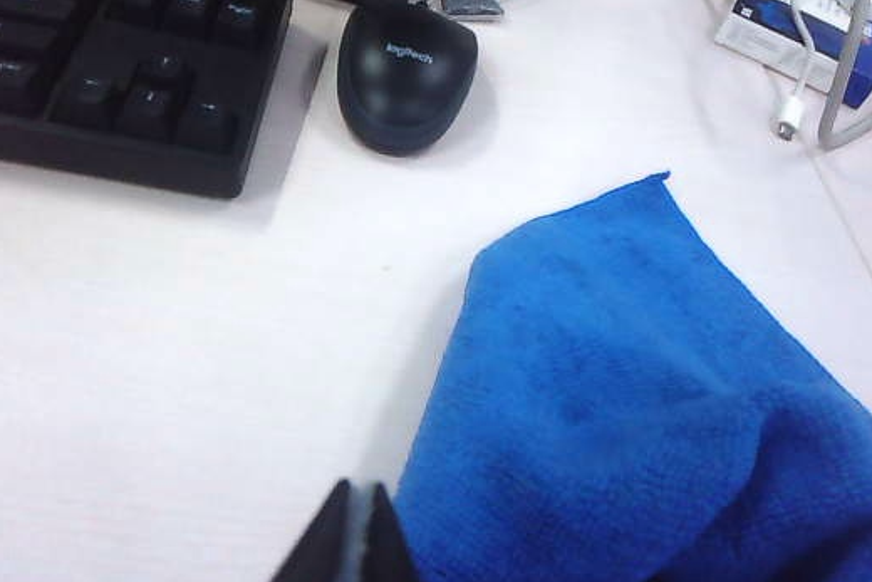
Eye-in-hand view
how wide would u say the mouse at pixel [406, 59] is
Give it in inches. 2.2
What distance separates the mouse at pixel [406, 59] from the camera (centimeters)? 32.0
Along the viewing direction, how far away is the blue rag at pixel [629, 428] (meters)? 0.185
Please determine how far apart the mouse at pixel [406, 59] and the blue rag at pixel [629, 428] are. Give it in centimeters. 18.5
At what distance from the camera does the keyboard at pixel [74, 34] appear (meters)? 0.284
